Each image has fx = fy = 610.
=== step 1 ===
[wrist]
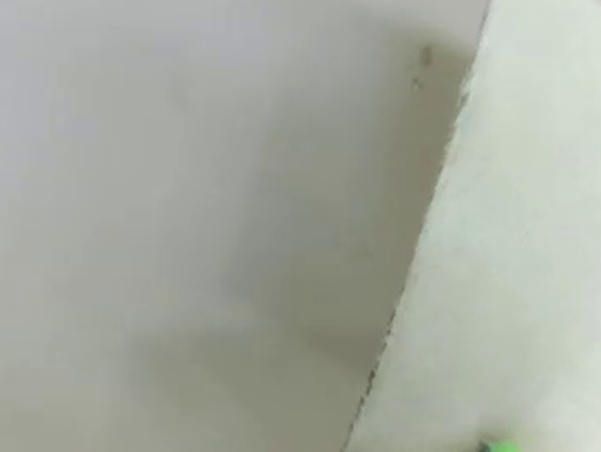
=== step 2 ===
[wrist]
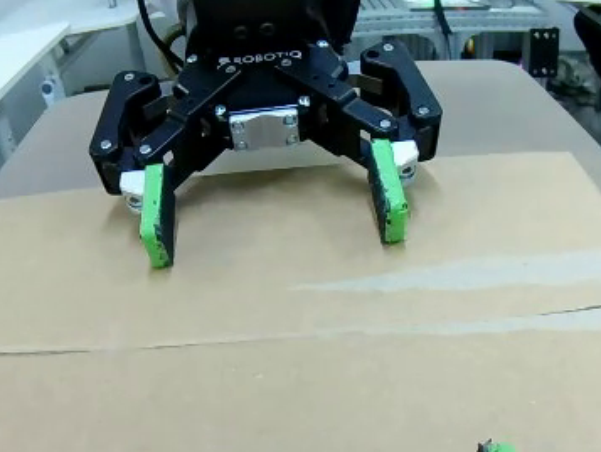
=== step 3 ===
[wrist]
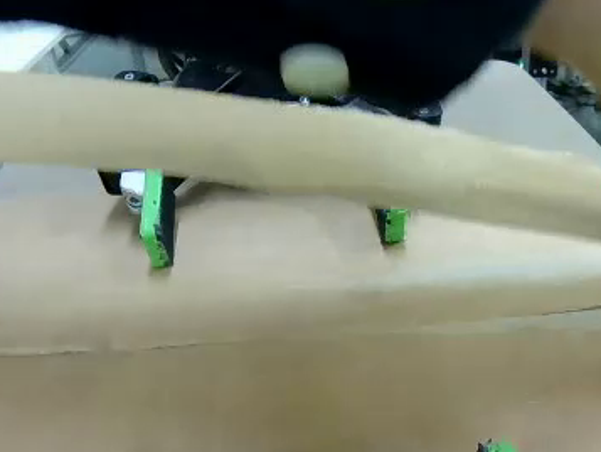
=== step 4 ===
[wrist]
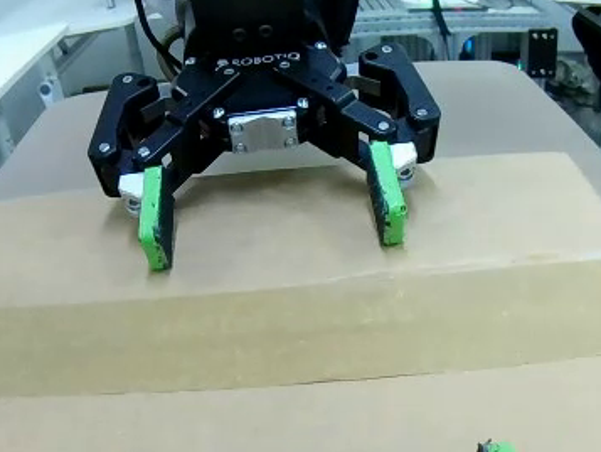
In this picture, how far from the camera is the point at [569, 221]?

9.7 in

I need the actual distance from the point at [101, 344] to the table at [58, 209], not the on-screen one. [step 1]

2.7 in

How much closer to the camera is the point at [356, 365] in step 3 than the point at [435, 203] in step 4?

2.4 in

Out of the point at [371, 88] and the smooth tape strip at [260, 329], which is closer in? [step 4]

The smooth tape strip at [260, 329]

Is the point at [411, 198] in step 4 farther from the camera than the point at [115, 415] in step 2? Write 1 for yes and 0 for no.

1

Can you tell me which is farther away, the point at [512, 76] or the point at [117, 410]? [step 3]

The point at [512, 76]

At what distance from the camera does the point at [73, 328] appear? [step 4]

8.3 in

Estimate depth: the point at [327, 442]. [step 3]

6.9 in

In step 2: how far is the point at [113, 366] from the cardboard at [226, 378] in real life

1.6 in

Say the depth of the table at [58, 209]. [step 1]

10.7 in

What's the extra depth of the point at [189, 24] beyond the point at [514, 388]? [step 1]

4.8 in

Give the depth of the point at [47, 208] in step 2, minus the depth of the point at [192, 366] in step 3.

3.0 in

